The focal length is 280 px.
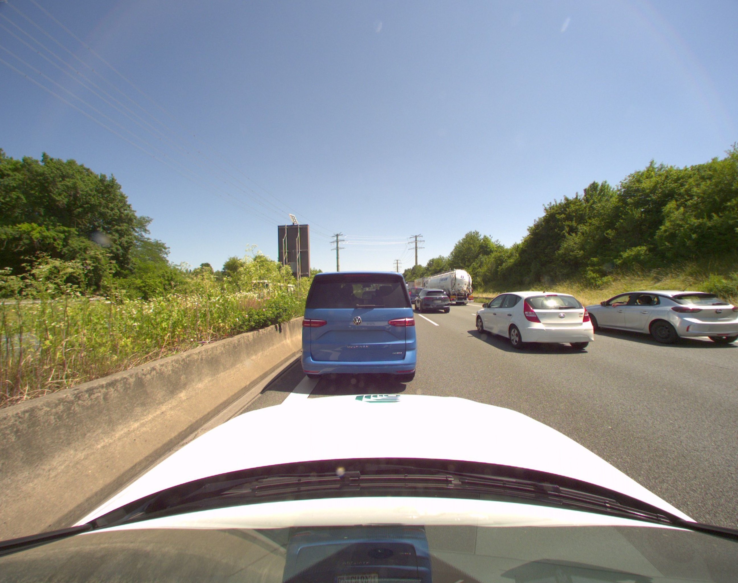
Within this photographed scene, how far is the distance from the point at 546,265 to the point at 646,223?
9.91 meters

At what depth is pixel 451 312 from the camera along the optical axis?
19122 millimetres

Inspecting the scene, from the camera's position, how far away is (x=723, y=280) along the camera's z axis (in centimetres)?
1414

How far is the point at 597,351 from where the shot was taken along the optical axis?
21.8 ft

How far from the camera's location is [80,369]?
8.59 feet

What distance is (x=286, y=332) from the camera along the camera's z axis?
22.4 ft

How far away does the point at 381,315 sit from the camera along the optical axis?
423 centimetres

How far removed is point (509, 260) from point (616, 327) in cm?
3494

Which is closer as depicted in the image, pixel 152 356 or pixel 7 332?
pixel 7 332

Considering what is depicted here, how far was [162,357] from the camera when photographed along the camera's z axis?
3476 millimetres

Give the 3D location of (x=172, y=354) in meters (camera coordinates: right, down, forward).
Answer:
(-2.49, 0.79, 3.42)

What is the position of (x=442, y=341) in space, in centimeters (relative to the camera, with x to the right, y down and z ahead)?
(203, 151, 825)

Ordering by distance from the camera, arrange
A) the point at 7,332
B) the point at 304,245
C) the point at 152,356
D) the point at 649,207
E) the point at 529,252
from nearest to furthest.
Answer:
the point at 7,332 → the point at 152,356 → the point at 304,245 → the point at 649,207 → the point at 529,252

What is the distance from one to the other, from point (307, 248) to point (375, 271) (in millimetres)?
7468

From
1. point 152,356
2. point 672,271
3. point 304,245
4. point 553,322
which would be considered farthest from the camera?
point 672,271

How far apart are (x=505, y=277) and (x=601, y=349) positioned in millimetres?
38928

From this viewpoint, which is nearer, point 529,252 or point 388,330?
point 388,330

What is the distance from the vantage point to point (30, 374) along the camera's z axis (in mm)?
2308

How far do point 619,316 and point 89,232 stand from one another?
62016 millimetres

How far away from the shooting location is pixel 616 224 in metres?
27.7

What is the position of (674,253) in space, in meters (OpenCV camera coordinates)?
(21.85, -2.63, 20.08)

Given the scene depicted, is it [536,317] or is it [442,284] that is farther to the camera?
[442,284]

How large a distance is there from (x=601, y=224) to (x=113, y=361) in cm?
3678
